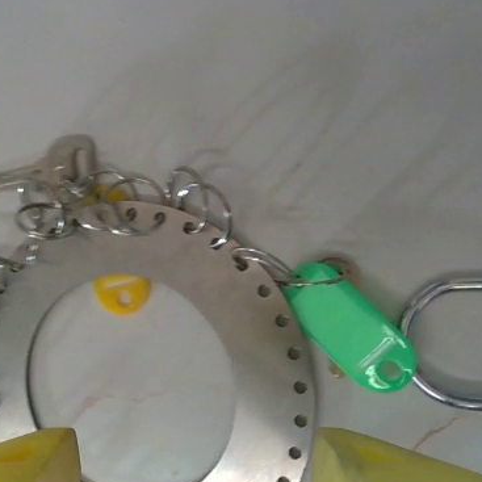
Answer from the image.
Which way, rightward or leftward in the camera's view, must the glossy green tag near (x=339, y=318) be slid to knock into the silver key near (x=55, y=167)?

leftward

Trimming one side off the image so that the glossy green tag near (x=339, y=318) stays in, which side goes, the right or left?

left

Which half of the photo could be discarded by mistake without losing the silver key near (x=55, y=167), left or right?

right

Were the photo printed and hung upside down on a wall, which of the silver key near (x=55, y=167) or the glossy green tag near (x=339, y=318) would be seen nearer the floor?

the silver key

